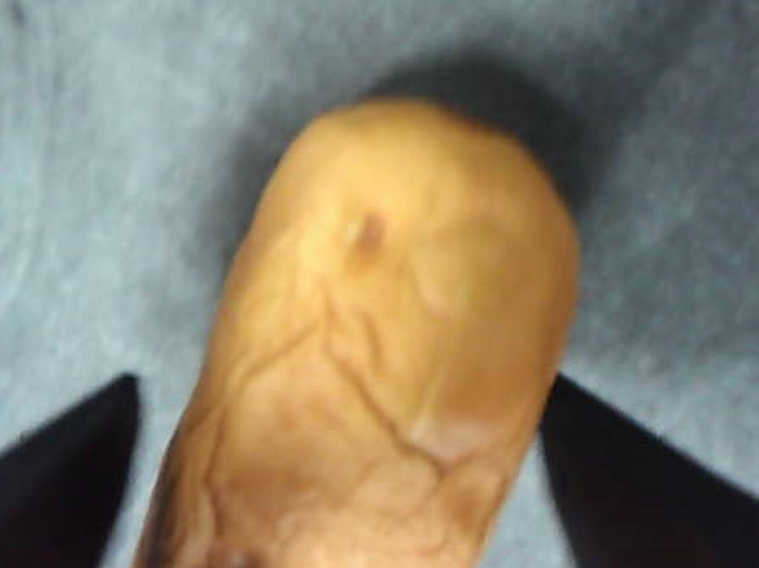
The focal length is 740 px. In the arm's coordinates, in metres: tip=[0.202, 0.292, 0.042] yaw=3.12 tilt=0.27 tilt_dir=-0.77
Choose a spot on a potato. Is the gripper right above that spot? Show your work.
Potato: pixel (372, 401)
Where the gripper would land: (341, 395)
Error right in the image ≈ 0.008 m
Error up in the image ≈ 0.011 m
Image right, in the arm's axes = (cos(yaw), sin(yaw)) = (cos(3.12), sin(3.12)) = (-1.000, 0.022)
Image up, in the arm's axes = (-sin(yaw), cos(yaw)) = (-0.022, -1.000)
Move = error right × image right + error up × image up = 0.008 × (-1.000, 0.022) + 0.011 × (-0.022, -1.000) = (-0.008, -0.011) m
Goal = tip + move = (0.202, 0.292) + (-0.008, -0.011) = (0.194, 0.281) m
Length of the move = √((-0.008)² + (-0.011)²) = 0.014 m
Lined up (within 0.02 m)? 0.014 < 0.02, so yes
